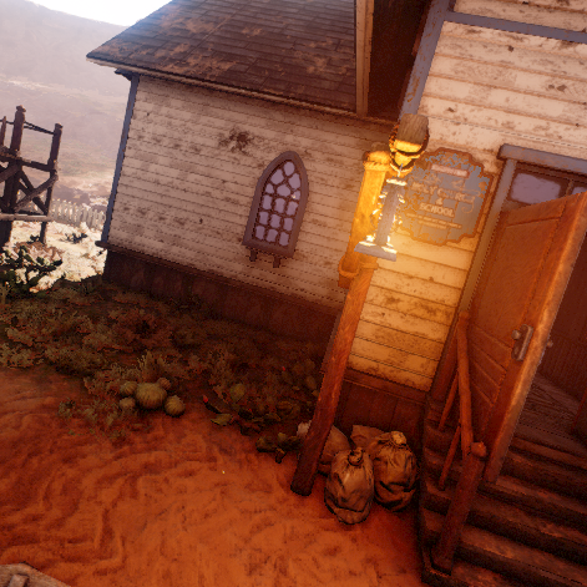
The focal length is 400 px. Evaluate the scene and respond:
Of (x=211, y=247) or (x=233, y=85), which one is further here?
(x=211, y=247)

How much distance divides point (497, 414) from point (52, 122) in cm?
5223

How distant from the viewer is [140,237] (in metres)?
9.33

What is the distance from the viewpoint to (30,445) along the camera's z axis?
11.4 ft

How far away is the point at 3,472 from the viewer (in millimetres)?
3085

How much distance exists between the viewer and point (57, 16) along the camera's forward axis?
61049mm

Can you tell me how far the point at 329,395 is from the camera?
369cm

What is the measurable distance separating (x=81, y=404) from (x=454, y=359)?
4022mm

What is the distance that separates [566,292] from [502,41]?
17.7 feet

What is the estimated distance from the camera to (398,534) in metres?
3.69

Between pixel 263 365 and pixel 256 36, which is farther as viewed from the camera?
pixel 256 36

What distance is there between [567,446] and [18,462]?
16.7ft

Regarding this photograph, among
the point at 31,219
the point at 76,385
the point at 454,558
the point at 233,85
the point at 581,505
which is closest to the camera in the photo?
the point at 454,558

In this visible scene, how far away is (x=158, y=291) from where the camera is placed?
375 inches

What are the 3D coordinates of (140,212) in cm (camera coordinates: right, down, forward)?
(-362, -193, 925)

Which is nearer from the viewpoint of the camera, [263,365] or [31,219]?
[263,365]

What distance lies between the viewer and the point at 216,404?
16.7 ft

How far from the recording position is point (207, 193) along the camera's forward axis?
8.94 meters

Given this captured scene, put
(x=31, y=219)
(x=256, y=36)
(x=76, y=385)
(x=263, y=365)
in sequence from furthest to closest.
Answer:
(x=31, y=219)
(x=256, y=36)
(x=263, y=365)
(x=76, y=385)

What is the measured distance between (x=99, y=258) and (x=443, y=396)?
11002 millimetres

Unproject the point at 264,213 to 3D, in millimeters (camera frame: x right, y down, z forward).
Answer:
(-1382, -3823, 18797)

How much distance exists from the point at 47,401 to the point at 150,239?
5748mm

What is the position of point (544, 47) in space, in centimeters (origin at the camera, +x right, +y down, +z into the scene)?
(256, -253, 411)
